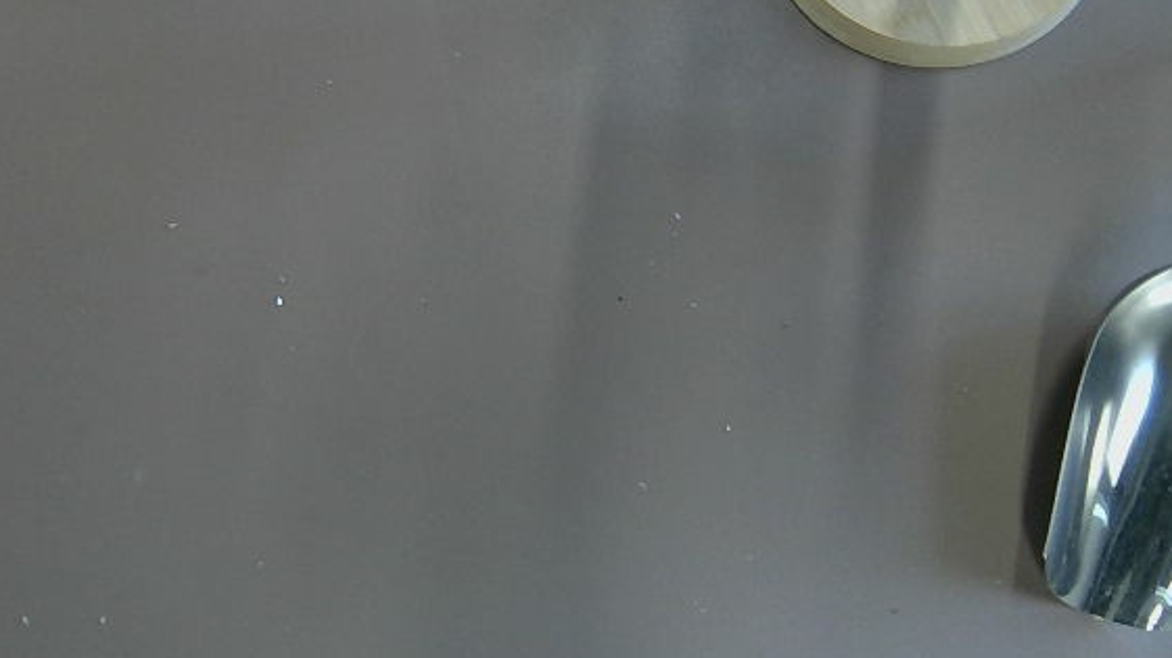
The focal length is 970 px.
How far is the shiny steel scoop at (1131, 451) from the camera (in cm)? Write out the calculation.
Physical size: about 12.7 cm
Endpoints: (1131, 291), (1131, 623)
Size in pixels = 623 - 291 = 332 px
Depth = focal length * physical size / size in pixels = 970 * 12.7 / 332 = 37.1 cm
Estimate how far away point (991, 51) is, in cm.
41.2
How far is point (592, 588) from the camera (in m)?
0.396
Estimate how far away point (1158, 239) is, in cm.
40.1
